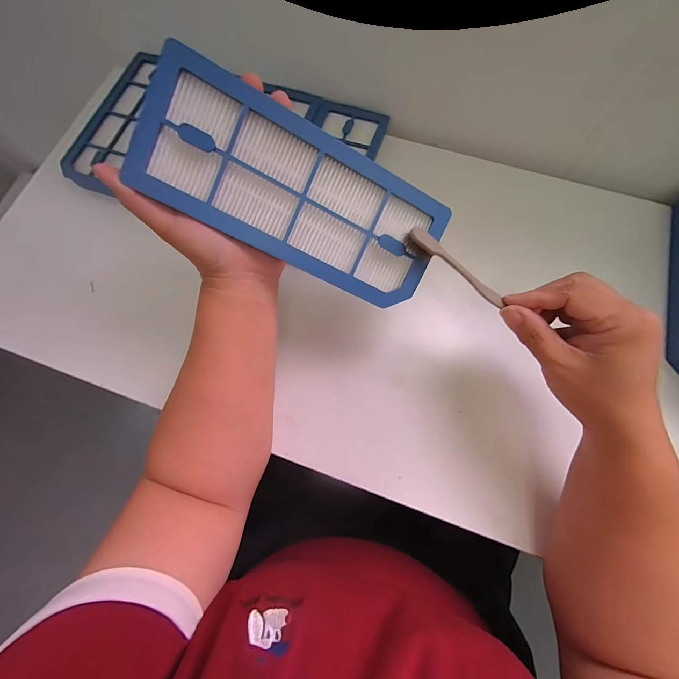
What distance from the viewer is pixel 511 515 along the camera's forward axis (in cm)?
26.4

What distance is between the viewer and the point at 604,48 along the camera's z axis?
265mm

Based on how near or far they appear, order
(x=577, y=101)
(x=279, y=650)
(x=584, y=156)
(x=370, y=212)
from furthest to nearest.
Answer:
(x=584, y=156) → (x=577, y=101) → (x=370, y=212) → (x=279, y=650)

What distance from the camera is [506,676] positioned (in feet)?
0.599

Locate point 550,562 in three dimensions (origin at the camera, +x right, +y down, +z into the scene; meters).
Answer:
(0.170, 0.180, 0.242)

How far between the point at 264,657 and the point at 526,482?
9.34 inches

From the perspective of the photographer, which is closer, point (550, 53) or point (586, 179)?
point (550, 53)

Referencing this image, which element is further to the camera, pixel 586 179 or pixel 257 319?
pixel 586 179

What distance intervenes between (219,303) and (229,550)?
189mm

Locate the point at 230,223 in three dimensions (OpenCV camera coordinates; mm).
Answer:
(-74, -78, 203)

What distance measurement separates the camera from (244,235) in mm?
206

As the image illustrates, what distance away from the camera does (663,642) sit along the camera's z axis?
0.593 feet

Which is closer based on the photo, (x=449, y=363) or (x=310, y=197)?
(x=310, y=197)

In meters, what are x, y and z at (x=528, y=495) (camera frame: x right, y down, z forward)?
(0.168, 0.138, 0.267)

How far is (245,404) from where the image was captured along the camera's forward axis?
22.9 cm

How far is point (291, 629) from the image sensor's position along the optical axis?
0.173 m

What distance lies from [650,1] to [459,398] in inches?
13.75

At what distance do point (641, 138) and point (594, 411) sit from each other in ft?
0.987

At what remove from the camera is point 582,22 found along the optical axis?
266 mm

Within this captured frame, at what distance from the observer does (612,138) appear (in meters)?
0.310

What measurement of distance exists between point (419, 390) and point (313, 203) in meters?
0.199

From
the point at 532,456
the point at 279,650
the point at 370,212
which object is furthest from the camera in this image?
the point at 532,456

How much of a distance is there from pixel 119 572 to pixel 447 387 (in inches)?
10.86
